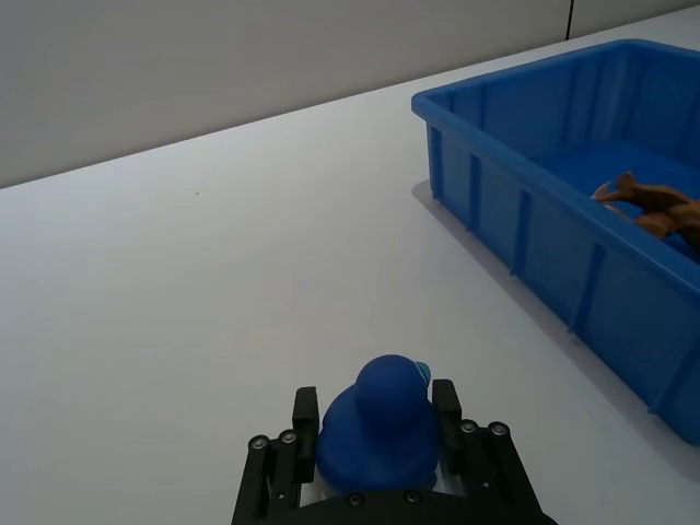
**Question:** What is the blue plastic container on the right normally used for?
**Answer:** It is normally used for storing or carrying items.

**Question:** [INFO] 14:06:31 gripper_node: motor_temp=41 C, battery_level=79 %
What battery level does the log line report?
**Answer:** 79 %

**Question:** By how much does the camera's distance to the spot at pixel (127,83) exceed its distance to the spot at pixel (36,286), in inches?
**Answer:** 5.6

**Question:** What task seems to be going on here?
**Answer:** A gripper seems to be picking up or moving a blue toy, perhaps to put it in the bin.

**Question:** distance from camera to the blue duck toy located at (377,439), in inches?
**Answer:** 6.0

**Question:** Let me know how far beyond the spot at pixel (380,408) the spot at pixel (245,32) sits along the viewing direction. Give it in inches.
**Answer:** 10.8

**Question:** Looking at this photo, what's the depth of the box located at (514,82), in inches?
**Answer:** 11.0

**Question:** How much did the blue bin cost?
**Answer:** Can't tell from the photo.

